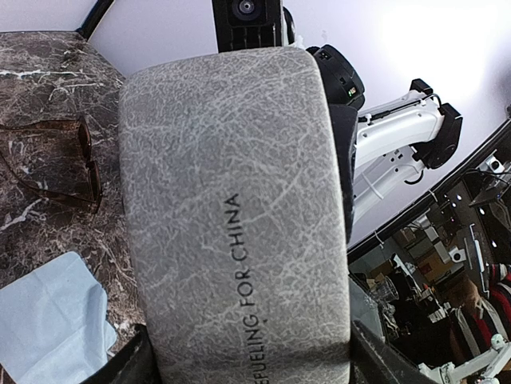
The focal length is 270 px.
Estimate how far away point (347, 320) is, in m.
0.076
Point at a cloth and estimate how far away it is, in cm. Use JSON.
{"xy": [57, 338], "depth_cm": 18.3}
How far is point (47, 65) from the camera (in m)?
0.380
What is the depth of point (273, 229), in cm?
7.4
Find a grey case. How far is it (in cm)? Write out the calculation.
Location: (231, 186)
Opposite edges: (129, 233), (342, 211)
Apparent span = √((342 - 129)² + (233 - 211)²) = 214 px
Physical span ≈ 6.3 cm
Depth = focal length · physical span / apparent span = 270 · 6.3 / 214 = 7.9 cm
